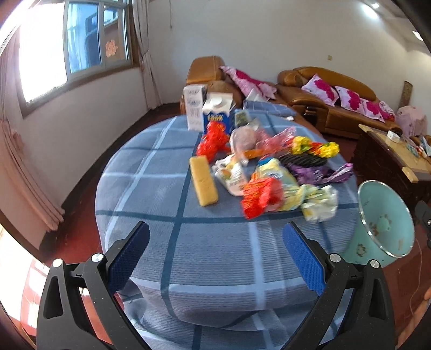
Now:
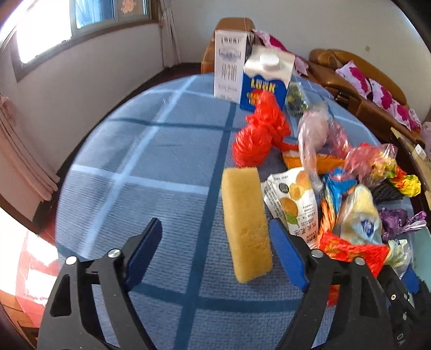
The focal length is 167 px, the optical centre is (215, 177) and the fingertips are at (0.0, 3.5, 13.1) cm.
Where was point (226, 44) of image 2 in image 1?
[191, 95]
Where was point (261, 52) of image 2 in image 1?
[212, 97]
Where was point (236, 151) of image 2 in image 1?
[197, 154]
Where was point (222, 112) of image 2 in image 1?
[194, 138]
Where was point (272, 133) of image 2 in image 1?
[216, 142]
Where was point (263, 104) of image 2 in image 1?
[210, 128]
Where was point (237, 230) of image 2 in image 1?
[197, 181]
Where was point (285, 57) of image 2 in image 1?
[227, 96]
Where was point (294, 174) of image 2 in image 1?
[229, 158]
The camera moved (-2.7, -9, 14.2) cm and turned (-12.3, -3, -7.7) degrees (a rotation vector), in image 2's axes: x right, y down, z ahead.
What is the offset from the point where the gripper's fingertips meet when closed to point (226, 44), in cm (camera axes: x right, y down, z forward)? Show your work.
Match in image 1: (191, 95)
Lens distortion: too large to triangulate
Depth ≈ 19.6 cm
Right of the camera ≈ 1.6 cm
Down from the camera ≈ -20.5 cm
From the fingertips = (right, down, depth) - fingertips = (1.6, -20.5, 19.6) - (0.0, 3.5, 13.1) = (1.6, -24.0, 6.5) cm
Between the fingers? no
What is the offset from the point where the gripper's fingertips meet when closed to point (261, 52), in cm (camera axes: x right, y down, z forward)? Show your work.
Match in image 1: (212, 97)
Lens distortion: too large to triangulate
Depth ≈ 19.4 cm
Right of the camera ≈ 7.0 cm
Down from the camera ≈ -18.9 cm
From the fingertips = (right, down, depth) - fingertips = (7.0, -18.9, 19.4) - (0.0, 3.5, 13.1) = (7.0, -22.4, 6.3) cm
Between the fingers? no
